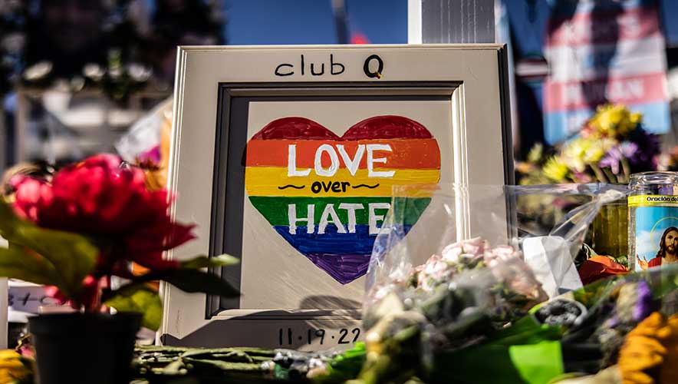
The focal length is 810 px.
1. Which one is more distant from the lens: the framed artwork at pixel <317, 173> or the flower bouquet at pixel <599, 164>?
The flower bouquet.
2. What does the painted heart at pixel <337, 184> measure across? Roughly is fine.
21 cm.
3. Tell me the distance from the viewpoint to the painted heart at pixel <337, 184>. Roughly is fine.
88 cm.
